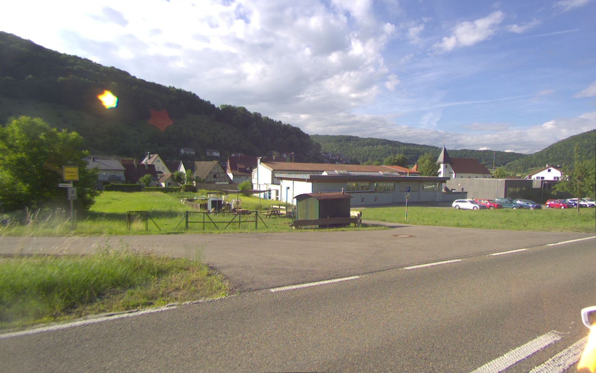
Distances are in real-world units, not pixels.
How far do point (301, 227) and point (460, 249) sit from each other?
7.95m

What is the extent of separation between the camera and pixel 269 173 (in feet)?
213

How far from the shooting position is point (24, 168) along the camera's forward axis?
2653 centimetres

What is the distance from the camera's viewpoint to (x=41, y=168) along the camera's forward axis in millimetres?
26983

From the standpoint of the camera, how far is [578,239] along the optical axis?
32.0 ft

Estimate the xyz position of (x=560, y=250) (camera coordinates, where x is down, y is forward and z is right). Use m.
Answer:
(1.51, 7.81, 6.64)

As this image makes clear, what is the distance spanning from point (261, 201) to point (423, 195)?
35149 millimetres

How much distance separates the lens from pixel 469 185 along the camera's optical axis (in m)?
75.4

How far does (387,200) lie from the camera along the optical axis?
54.7 meters

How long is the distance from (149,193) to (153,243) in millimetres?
53371

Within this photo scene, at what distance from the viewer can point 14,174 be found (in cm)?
2484

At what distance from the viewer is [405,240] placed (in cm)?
976

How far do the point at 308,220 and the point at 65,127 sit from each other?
28684mm

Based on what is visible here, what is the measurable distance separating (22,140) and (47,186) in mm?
4113

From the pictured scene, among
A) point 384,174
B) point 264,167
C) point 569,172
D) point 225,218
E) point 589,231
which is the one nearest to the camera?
point 589,231

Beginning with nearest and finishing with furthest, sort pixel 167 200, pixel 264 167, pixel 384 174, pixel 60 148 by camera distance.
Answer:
pixel 60 148, pixel 167 200, pixel 384 174, pixel 264 167

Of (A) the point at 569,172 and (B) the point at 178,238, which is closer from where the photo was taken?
(B) the point at 178,238

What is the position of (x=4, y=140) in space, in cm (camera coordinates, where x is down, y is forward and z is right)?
(-411, 2728, -2640)

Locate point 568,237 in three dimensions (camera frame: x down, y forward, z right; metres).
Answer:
(1.54, 10.18, 8.93)

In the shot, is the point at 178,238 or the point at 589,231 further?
the point at 589,231

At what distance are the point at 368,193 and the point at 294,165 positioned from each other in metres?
22.0

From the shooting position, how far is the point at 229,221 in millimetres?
18013

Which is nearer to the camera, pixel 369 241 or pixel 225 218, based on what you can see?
pixel 369 241
